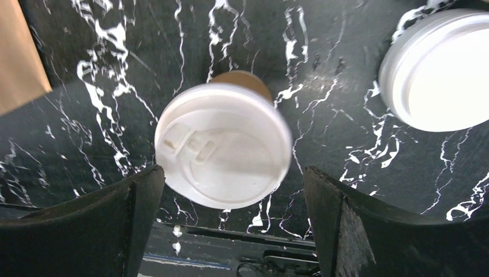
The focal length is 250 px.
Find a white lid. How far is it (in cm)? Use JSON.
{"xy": [223, 138], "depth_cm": 14.0}
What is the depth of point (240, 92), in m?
0.13
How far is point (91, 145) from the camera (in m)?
0.29
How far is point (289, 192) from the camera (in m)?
0.29
